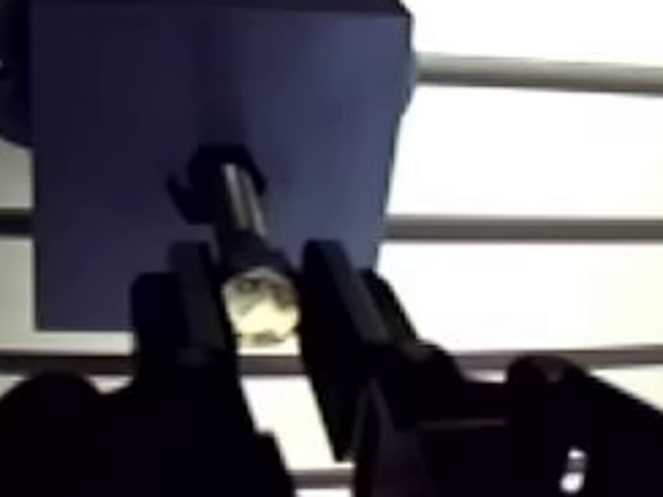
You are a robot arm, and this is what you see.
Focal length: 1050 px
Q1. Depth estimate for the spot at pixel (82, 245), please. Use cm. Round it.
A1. Looks like 21 cm.

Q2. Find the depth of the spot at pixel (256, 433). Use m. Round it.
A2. Roughly 0.12 m.

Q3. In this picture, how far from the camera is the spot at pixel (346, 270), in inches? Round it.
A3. I'd estimate 7 in.

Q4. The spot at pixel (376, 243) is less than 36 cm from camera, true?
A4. yes

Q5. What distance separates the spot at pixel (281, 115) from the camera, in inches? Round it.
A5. Estimated at 8 in.

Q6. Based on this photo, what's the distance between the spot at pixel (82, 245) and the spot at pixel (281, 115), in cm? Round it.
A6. Around 5 cm, point to point.

